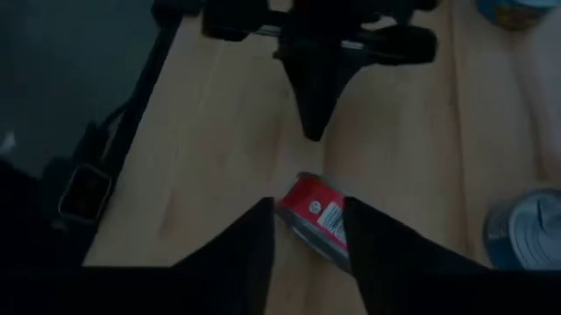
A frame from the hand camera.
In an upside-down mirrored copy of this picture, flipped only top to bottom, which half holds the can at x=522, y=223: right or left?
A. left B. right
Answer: B. right
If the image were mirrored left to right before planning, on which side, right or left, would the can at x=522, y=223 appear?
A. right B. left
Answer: B. left
